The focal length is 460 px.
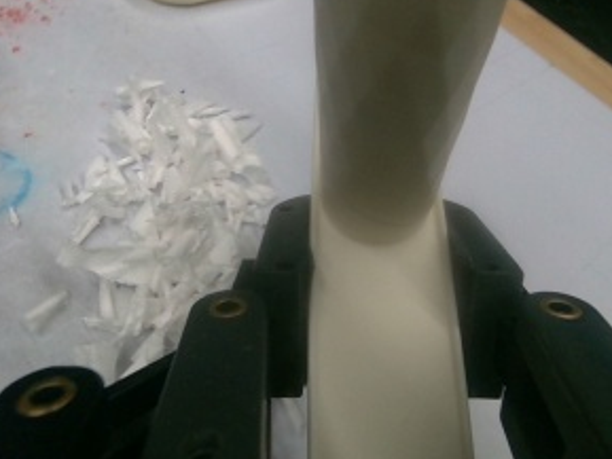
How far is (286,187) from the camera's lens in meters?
0.250

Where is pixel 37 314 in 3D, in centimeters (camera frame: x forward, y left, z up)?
(19.5, 11.0, -3.5)

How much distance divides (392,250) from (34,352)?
0.163m

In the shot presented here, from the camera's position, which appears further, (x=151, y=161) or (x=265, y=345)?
(x=151, y=161)

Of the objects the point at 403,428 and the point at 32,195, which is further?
the point at 32,195

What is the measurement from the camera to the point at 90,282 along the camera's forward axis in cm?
20.6

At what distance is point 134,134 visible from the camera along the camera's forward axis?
9.52 inches

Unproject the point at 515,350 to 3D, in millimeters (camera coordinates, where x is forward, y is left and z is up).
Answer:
(73, -34, -20)

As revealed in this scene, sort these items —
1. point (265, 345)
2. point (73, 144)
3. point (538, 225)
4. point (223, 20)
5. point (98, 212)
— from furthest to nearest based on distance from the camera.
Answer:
point (223, 20)
point (538, 225)
point (73, 144)
point (98, 212)
point (265, 345)

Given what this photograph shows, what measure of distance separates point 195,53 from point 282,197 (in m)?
0.124

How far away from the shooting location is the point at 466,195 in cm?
26.8

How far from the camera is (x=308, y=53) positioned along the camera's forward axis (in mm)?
317

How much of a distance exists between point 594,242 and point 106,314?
0.875ft

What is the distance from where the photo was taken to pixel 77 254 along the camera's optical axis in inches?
8.33

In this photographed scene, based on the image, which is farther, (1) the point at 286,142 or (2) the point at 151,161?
(1) the point at 286,142

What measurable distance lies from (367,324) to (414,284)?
12 mm

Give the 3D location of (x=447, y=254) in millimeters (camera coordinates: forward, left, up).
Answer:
(90, -28, -5)

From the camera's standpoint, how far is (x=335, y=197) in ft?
0.305

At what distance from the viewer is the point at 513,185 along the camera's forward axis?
280 mm

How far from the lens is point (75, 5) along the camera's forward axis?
0.303 m

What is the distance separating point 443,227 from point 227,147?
0.182 m

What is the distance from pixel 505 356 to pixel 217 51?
279 mm

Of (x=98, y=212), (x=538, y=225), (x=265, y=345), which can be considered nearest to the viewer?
(x=265, y=345)
